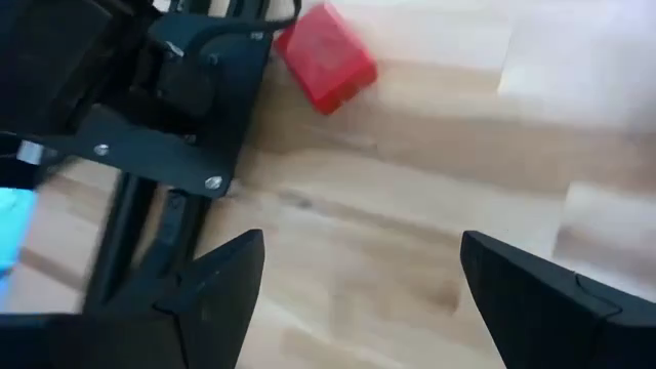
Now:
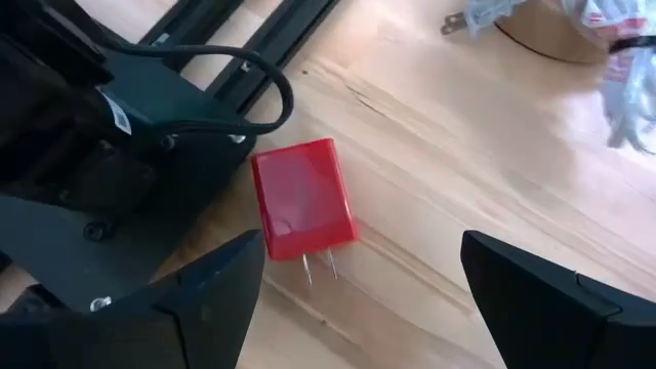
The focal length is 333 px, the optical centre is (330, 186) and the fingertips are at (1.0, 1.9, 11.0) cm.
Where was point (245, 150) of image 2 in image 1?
[267, 46]
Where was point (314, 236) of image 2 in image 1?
[343, 87]
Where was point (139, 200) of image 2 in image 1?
[209, 107]
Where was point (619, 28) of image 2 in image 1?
out of view
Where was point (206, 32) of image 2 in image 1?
out of view
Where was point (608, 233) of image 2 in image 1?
out of view
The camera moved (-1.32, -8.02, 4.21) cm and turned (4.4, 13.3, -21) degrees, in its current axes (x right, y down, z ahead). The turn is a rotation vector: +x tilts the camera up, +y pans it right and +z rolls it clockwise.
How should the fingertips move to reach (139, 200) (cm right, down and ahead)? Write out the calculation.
Same point in image 1: (209, 107)
Lens distortion: small
Corrected for the turn = (209, 107) rotated by (-4.4, -13.3, 21) degrees = (154, 70)
Parallax in y = 70 - 200 = -130 px
Pixels from centre = 70 - 186 = -116 px
Depth = (focal length · move down - pixels from centre · move ahead) / parallax = (333 · (-8.02) - (-116) · 4.21) / (-130) = (-2670.66 - (-488.36)) / (-130) = -2182.3 / (-130) = 16.8 cm
Right of the camera = (x - centre x) · depth / focal length = (139 - 330) · 16.8 / 333 = -9.6 cm
Down from the camera = (y - centre y) · depth / focal length = (200 - 186) · 16.8 / 333 = 0.7 cm
From the fingertips = (right, down, depth) - fingertips = (-9.6, 0.7, 16.8) - (1.0, 1.9, 11.0) = (-10.6, -1.2, 5.8) cm
Is that point where the fingertips would close? no
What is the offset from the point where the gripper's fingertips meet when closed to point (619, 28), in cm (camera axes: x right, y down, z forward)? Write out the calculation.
Same point in image 1: out of view, so can't triangulate
Depth by eye ≈ 16.8 cm
Right of the camera ≈ 14.8 cm
Down from the camera ≈ -8.1 cm
From the fingertips = (right, down, depth) - fingertips = (14.8, -8.1, 16.8) - (1.0, 1.9, 11.0) = (13.8, -10.0, 5.8) cm
Is that point where the fingertips would close? no
